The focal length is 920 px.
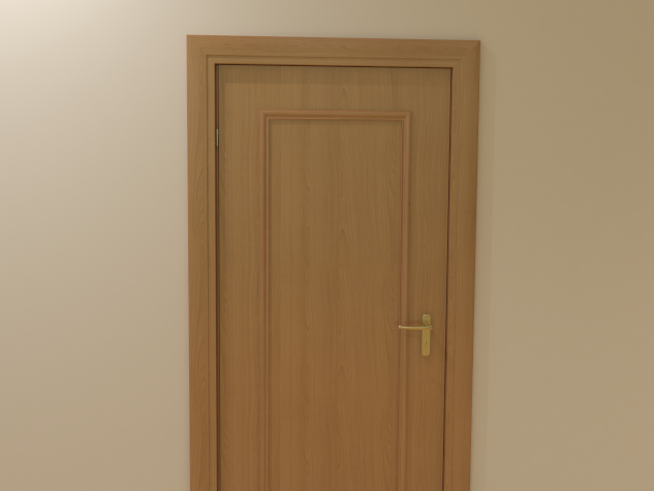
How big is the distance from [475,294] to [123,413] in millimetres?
1339

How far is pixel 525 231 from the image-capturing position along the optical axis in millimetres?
3340

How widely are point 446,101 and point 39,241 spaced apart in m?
1.51

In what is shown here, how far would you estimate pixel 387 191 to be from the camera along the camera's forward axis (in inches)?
129

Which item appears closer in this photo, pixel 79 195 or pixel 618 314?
pixel 79 195

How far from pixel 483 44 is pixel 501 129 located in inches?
12.2

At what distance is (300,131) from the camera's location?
3.23 m

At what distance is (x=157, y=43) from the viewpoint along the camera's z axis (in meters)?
3.15

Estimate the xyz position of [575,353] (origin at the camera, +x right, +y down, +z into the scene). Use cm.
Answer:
(93, 40, 341)

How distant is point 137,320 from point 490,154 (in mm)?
1391

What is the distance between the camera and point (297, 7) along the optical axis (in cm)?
318

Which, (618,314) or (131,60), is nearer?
(131,60)

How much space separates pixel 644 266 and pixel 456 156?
0.83 m

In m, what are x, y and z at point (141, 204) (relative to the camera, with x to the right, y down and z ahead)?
(-0.65, -0.14, 3.20)

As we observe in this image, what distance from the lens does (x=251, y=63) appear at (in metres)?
3.17

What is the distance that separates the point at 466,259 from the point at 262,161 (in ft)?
2.67

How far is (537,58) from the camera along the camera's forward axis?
3.27 meters

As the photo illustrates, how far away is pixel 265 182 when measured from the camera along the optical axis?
3.24 meters

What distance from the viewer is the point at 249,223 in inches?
128

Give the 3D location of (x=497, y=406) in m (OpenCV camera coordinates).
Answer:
(0.63, 0.60, 3.41)

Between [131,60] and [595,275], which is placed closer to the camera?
[131,60]
